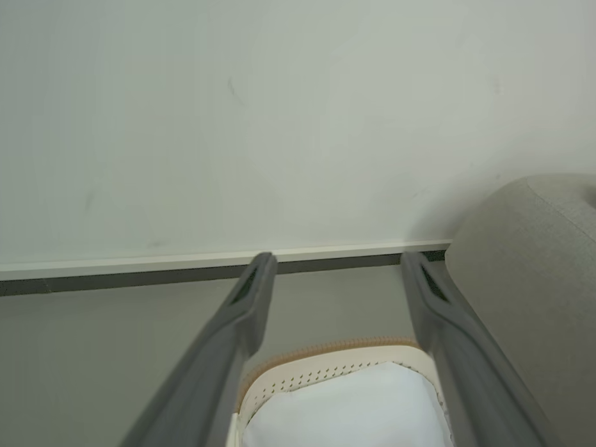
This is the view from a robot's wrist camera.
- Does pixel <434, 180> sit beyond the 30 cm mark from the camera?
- yes
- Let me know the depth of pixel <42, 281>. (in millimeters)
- 566 mm
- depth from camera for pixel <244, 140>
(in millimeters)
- 489 mm
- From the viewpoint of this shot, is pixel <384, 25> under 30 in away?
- yes
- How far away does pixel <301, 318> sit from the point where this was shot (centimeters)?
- 60.8 cm
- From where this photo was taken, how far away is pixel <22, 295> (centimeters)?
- 56.2 cm
